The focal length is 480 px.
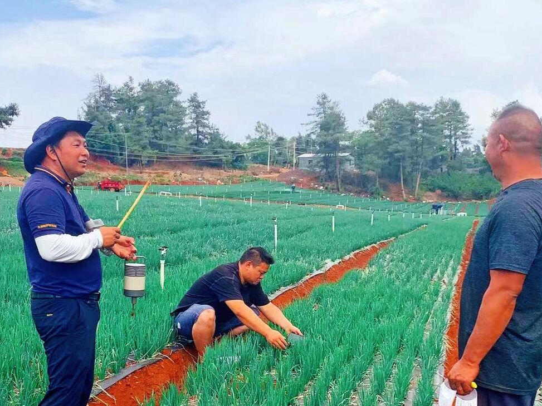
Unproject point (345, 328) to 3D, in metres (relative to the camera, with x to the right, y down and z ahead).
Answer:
(0.70, 1.19, 4.56)

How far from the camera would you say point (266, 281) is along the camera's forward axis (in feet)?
21.7

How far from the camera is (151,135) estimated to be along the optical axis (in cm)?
5447

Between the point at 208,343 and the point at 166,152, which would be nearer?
the point at 208,343

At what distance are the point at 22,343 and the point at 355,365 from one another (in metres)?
2.47

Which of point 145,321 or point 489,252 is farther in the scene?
point 145,321

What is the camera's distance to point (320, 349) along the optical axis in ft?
12.7

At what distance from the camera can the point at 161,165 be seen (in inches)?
2237

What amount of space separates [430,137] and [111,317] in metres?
53.6

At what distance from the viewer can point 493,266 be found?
1931 millimetres

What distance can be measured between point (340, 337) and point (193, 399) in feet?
5.22

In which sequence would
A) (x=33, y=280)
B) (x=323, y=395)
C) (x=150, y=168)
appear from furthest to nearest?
1. (x=150, y=168)
2. (x=323, y=395)
3. (x=33, y=280)

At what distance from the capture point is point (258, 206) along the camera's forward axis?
2745 cm

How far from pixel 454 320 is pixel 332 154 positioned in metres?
49.4

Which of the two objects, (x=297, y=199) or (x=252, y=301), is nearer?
(x=252, y=301)

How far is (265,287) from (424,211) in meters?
36.6

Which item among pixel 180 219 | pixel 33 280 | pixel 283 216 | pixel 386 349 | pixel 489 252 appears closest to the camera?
pixel 489 252

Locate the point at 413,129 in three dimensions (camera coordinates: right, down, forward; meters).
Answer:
(16.04, -8.24, 54.40)

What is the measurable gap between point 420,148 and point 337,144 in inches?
384

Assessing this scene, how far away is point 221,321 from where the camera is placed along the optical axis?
14.7 feet

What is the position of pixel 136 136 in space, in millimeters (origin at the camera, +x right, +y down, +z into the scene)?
(-15020, -7449, 54192)

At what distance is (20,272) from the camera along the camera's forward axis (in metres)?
6.16

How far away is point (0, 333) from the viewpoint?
3.77 meters
